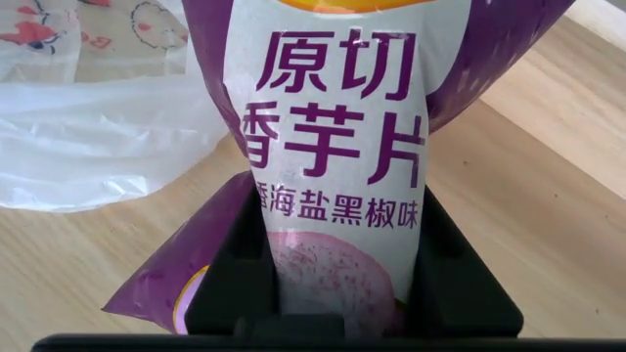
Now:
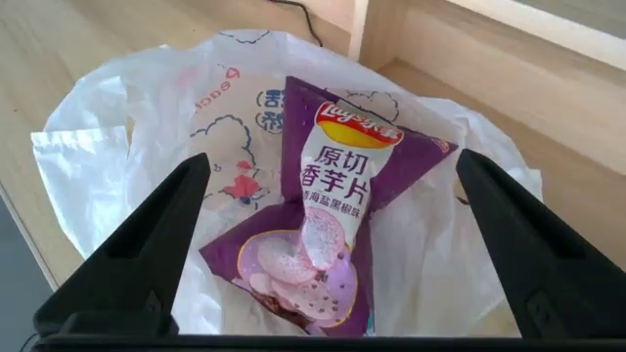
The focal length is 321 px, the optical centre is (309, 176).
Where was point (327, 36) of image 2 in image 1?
out of view
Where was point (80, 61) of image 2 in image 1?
out of view
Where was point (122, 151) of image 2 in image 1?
out of view
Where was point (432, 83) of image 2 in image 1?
out of view
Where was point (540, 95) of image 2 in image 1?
out of view
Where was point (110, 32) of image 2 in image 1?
out of view
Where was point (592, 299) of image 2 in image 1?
on the gripper
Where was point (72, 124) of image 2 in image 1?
out of view
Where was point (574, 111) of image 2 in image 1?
out of view
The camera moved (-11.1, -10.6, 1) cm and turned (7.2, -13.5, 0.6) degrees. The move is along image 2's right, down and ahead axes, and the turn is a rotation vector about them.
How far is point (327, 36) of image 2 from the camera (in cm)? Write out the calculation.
Match in image 1: out of view, so can't triangulate
Depth by eye ≈ 54.5 cm
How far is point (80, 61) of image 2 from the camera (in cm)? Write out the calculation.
Match in image 1: out of view, so can't triangulate
Depth by eye ≈ 51.1 cm
